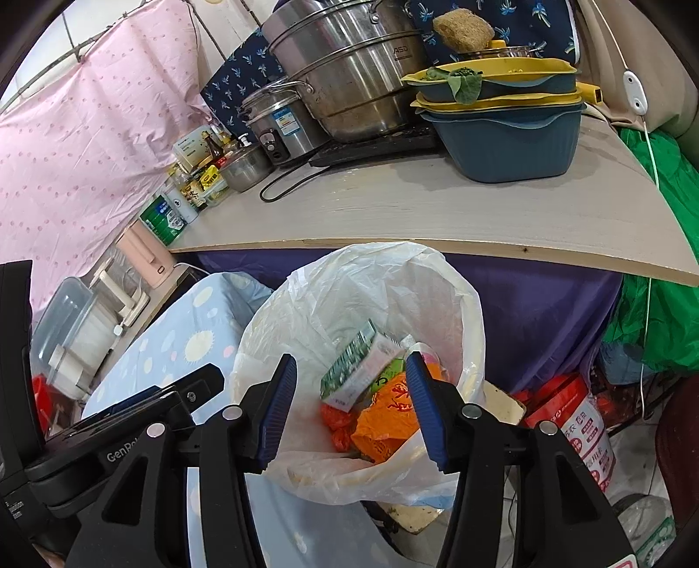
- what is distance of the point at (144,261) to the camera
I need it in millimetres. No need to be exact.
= 739
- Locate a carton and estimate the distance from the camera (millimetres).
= (353,371), 323 millimetres
